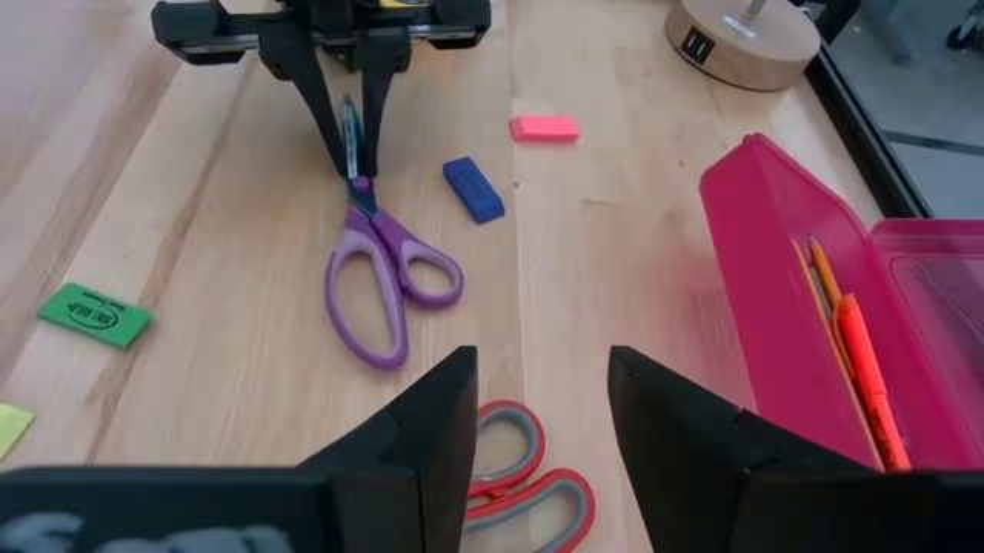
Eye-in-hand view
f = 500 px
Operator: Pushing the purple-handled scissors at column 377, row 237 away from the pink eraser: left or right, camera view?
Robot: left
Operator: Which way, right or left in the image, would the pink eraser be shoved if the purple-handled scissors at column 377, row 237 were pushed straight into it?
Robot: right
Operator: Would the red scissors at column 514, row 500 need a longer hook than the pink eraser to pull it in to the camera?
Robot: no
Operator: Towing the red scissors at column 514, row 500 and the pink eraser away from the lens together, is the pink eraser the trailing one?
Robot: no
Operator: With pixel rows counted downward from the top edge, which has the larger row number, the red scissors at column 514, row 500 or the pink eraser?
Robot: the red scissors
